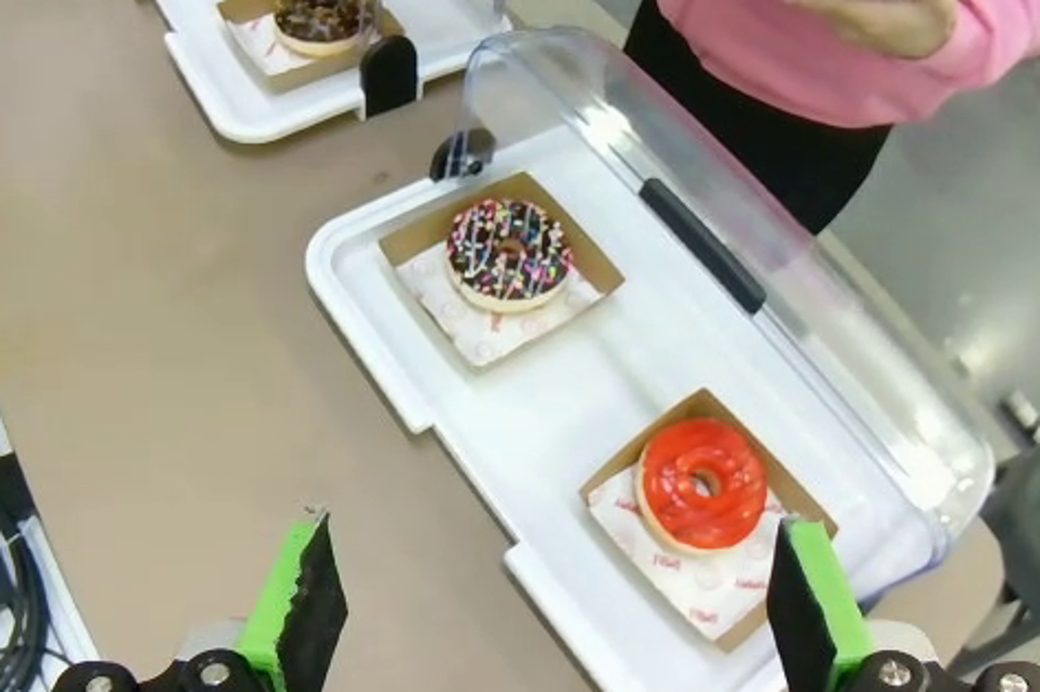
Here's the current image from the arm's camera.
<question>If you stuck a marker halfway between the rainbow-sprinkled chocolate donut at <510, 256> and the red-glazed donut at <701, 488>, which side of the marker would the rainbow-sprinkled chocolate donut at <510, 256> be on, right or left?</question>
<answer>left</answer>
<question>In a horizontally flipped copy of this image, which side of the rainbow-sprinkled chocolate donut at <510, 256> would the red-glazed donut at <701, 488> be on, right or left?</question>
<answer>left</answer>
